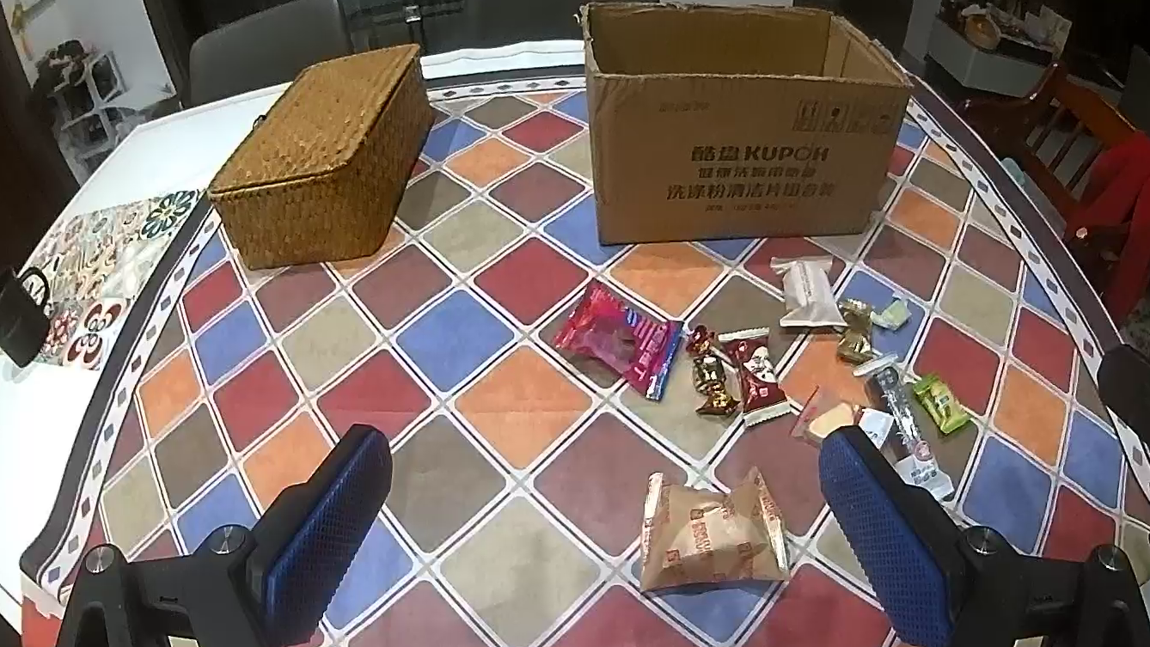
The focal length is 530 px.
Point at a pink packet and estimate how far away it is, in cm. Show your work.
Position in the image: (637, 345)
Endpoints: (574, 310), (671, 364)
Apparent span = √((671 − 574)² + (364 − 310)²) = 111 px
Physical span ≈ 7.1 cm
Depth = focal length × physical span ÷ apparent span = 530 × 7.1 ÷ 111 = 33.9 cm
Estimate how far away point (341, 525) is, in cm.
8.1
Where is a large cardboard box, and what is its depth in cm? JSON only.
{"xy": [732, 120], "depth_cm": 33.4}
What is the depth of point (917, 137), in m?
0.539
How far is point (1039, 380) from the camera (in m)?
0.309
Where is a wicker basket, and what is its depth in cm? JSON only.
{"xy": [312, 186], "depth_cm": 36.8}
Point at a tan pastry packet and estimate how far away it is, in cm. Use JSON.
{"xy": [699, 535], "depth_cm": 23.3}
